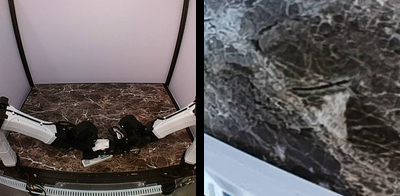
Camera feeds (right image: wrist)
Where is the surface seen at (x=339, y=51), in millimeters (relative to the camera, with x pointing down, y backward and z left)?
(-13, -92, -11)

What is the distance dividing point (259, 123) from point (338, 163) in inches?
1.41

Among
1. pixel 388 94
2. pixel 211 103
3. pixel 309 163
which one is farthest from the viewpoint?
pixel 211 103

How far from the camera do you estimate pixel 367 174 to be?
97 mm

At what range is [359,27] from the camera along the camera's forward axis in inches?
3.40

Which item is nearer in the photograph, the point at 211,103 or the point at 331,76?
the point at 331,76

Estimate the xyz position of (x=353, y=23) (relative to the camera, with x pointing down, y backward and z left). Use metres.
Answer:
(-0.020, -0.087, -0.014)

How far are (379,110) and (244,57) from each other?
55mm

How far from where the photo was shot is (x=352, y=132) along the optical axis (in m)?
0.10

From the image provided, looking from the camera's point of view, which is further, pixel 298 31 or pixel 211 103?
pixel 211 103

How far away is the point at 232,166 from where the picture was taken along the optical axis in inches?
4.65

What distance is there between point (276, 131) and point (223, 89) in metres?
0.03

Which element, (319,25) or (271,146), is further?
(271,146)

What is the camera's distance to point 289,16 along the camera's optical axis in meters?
0.10

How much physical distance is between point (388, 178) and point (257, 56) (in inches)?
2.35

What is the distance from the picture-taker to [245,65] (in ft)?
0.40

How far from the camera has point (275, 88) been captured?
114mm

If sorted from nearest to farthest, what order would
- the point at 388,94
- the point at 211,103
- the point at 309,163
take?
the point at 388,94, the point at 309,163, the point at 211,103

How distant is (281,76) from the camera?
0.11m

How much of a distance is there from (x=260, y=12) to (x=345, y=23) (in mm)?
34

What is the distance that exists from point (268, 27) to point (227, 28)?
0.02 m

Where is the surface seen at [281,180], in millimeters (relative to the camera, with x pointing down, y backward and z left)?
(28, -110, 6)

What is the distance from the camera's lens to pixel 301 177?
11.6 centimetres
